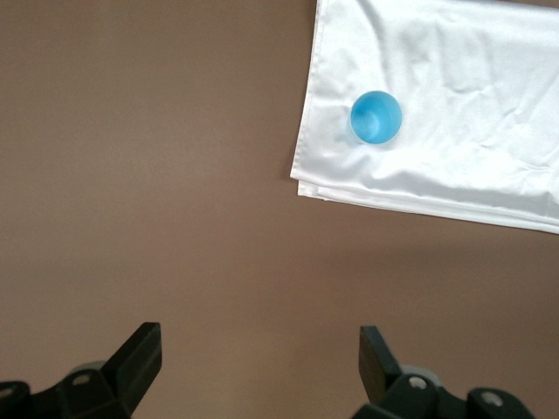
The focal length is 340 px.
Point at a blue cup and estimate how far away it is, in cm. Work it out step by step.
Location: (376, 117)
Edges: (376, 91), (376, 143)
Apparent size = 143 − 91 = 52 px
Actual size ≈ 7.4 cm
Depth = focal length × actual size / apparent size = 340 × 7.4 / 52 = 48.4 cm
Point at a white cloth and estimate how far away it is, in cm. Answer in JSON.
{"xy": [468, 67], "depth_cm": 55.0}
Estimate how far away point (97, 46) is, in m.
0.557
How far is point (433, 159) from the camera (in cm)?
56.4
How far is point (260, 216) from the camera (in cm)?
58.3
